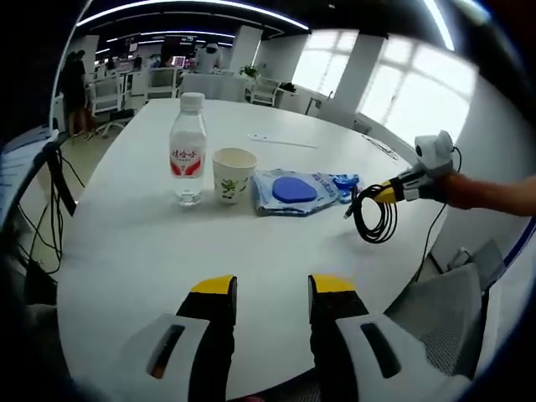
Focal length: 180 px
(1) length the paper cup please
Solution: about 9.6 centimetres
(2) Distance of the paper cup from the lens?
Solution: about 26.0 centimetres
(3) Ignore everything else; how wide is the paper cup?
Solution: about 6.2 centimetres
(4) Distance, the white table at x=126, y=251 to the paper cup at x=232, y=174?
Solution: about 19.9 centimetres
